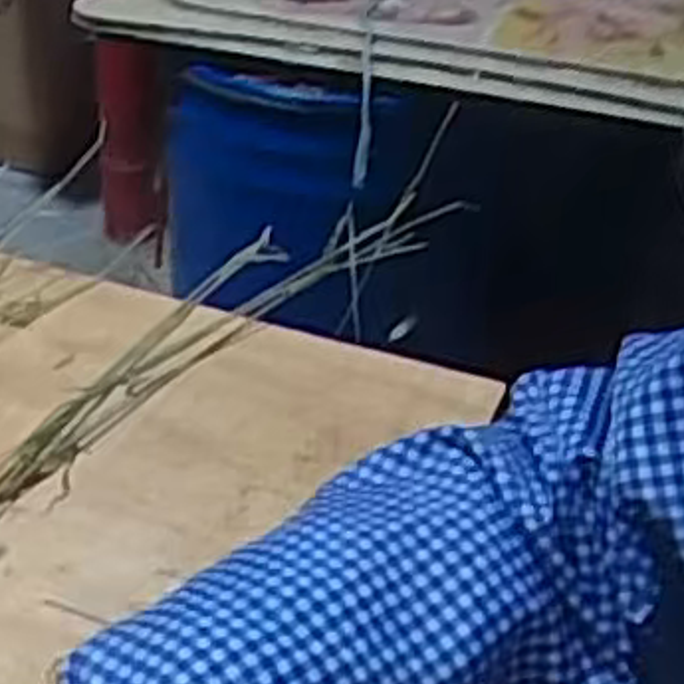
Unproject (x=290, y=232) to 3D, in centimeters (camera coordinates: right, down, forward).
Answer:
(-4.8, -10.2, 121.5)

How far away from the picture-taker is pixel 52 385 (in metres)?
0.642

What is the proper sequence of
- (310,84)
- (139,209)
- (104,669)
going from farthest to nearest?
(139,209)
(310,84)
(104,669)

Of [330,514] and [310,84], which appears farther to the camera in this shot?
[310,84]

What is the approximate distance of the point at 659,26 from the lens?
4.160ft

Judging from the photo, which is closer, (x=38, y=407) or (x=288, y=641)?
(x=288, y=641)

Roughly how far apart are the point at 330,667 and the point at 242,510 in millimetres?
212

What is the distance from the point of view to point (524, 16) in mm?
1280

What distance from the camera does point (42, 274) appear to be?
722mm

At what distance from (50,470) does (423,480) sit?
217 millimetres

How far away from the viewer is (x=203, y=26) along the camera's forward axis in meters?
1.227

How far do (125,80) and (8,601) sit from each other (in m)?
1.290

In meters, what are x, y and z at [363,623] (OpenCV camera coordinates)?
(0.006, 0.083, 0.384)

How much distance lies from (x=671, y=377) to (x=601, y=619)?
8.2 cm

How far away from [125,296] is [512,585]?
0.367m

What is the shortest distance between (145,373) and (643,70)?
2.228 ft

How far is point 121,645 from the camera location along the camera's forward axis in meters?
0.370

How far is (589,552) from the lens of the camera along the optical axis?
426 millimetres

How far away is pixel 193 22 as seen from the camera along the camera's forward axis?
123.4 cm

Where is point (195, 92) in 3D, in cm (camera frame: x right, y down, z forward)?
(-13.8, -23.4, 121.5)

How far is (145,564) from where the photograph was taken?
1.783ft

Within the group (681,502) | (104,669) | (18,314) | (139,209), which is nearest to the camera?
(104,669)
